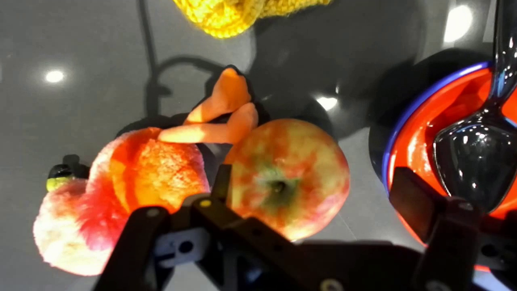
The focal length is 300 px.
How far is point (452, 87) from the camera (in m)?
0.19
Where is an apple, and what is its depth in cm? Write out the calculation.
Pixel: (289, 180)
Edges: (232, 148), (343, 202)
Apparent size = sqrt((343 - 232)^2 + (202 - 148)^2) = 123 px
Actual size ≈ 8.1 cm
Depth = focal length * actual size / apparent size = 300 * 8.1 / 123 = 19.8 cm
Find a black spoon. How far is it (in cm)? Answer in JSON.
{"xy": [474, 146], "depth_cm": 20.4}
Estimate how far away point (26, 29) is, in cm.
24.7
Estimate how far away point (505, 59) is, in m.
0.17
